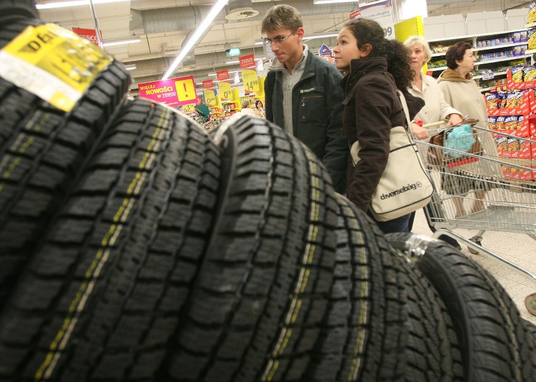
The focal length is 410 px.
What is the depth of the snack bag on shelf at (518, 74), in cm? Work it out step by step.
Opposite edges: (517, 66), (517, 83)
Actual size ≈ 21.0 cm
Apparent size = 83 − 66 = 17 px
Depth = focal length × actual size ÷ apparent size = 410 × 21.0 ÷ 17 = 506.5 cm
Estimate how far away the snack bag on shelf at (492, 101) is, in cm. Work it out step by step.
Opposite edges: (492, 92), (492, 109)
Actual size ≈ 25.2 cm
Apparent size = 109 − 92 = 17 px
Depth = focal length × actual size ÷ apparent size = 410 × 25.2 ÷ 17 = 607.8 cm
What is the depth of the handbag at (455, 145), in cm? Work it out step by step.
Opposite edges: (427, 156), (480, 141)
Actual size ≈ 29.9 cm
Apparent size = √((480 − 427)² + (156 − 141)²) = 55 px
Depth = focal length × actual size ÷ apparent size = 410 × 29.9 ÷ 55 = 222.9 cm
